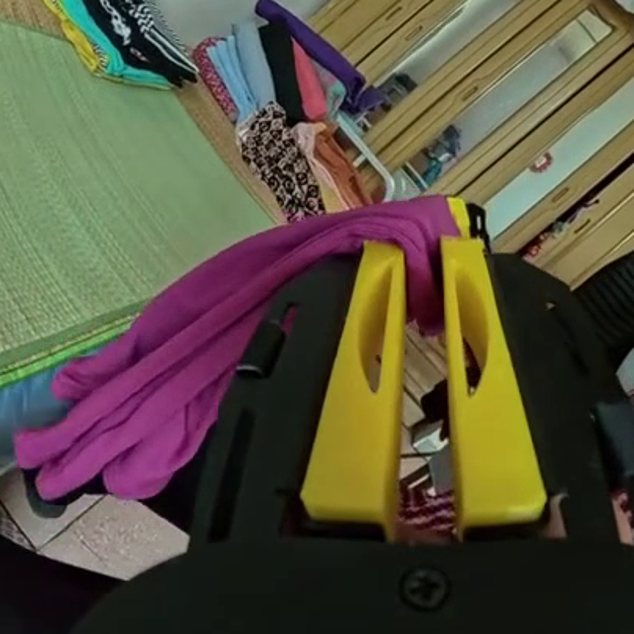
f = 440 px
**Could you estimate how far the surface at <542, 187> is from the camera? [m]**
2.106 meters

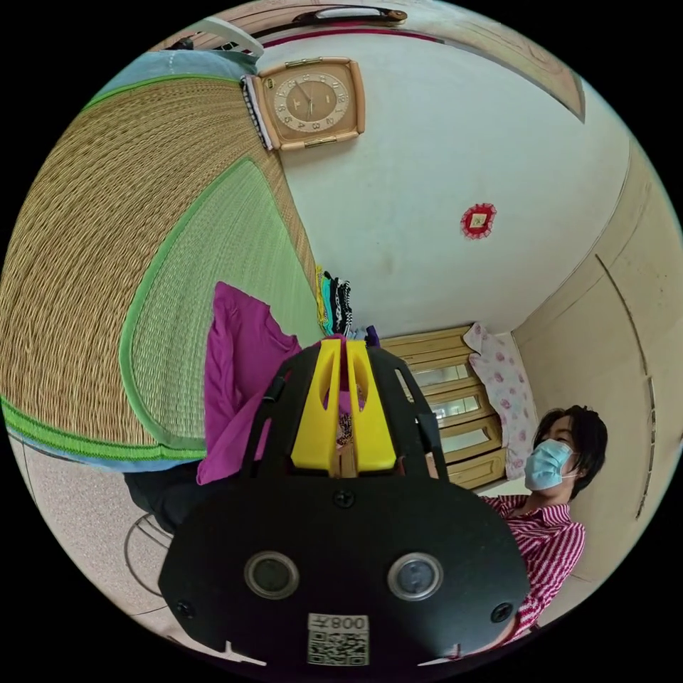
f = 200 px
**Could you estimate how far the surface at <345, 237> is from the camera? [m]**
1.384 meters

